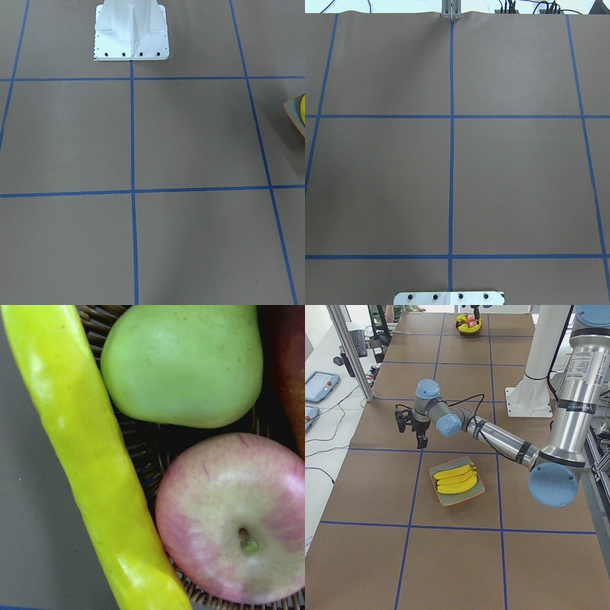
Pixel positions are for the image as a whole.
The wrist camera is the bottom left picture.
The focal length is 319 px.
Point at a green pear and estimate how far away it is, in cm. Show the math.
Position in the image: (183, 355)
Opposite edges: (101, 353), (262, 353)
Size in the image = 262 - 101 = 161 px
Physical size: about 7.0 cm
Distance from the camera = focal length * physical size / size in the image = 319 * 7.0 / 161 = 13.9 cm
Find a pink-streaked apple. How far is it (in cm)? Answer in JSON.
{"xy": [238, 520], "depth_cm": 14.1}
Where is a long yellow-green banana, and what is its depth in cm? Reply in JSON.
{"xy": [87, 465], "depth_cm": 15.4}
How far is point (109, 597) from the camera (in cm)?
26.6
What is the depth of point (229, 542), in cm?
14.4
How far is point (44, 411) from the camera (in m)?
0.149
